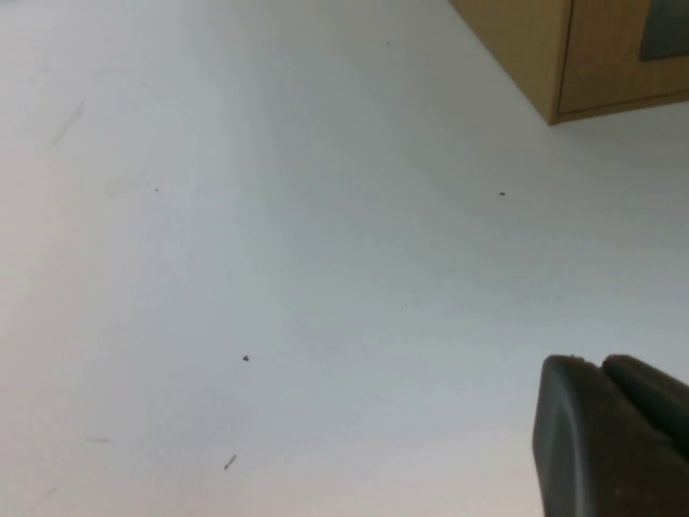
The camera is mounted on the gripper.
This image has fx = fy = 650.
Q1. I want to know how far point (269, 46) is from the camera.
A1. 53.4 centimetres

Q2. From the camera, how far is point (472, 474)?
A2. 23.9 centimetres

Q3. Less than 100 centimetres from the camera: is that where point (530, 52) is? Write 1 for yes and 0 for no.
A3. 1

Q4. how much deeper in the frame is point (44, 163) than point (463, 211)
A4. 7.9 centimetres

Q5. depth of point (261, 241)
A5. 35.0 centimetres

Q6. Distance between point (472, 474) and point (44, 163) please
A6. 34.0 centimetres

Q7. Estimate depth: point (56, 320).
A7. 32.0 centimetres

